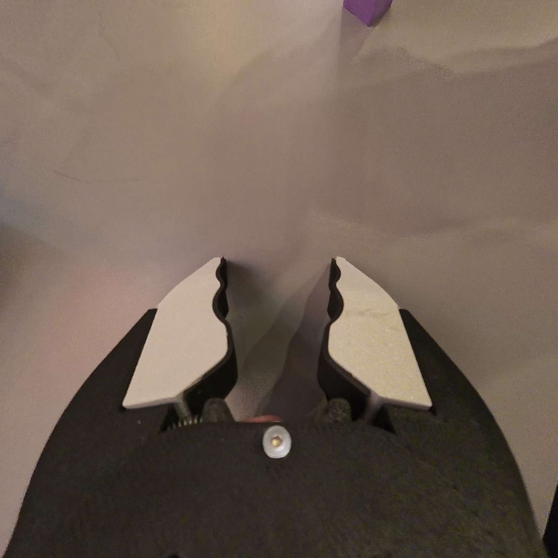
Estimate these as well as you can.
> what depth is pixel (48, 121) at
157 mm
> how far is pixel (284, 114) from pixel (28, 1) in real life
206 mm
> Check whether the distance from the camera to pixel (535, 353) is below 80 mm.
nope
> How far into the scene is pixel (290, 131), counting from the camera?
157 mm
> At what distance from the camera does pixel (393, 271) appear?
145 mm
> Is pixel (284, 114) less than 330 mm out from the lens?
yep
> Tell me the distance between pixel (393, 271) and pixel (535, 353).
94 mm
